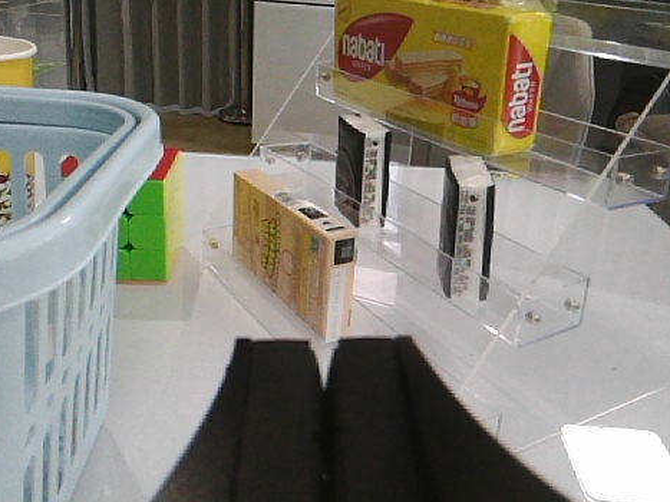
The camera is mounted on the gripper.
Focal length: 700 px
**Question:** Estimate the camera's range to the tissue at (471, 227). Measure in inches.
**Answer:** 15.9 in

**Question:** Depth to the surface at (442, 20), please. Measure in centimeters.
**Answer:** 46.6 cm

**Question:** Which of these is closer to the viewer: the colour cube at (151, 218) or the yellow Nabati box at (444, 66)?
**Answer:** the yellow Nabati box

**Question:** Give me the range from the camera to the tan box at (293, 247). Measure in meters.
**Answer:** 0.515 m

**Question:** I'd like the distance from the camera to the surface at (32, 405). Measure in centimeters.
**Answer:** 26.5 cm

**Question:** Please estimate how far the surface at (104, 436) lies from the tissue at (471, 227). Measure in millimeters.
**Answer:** 241 mm

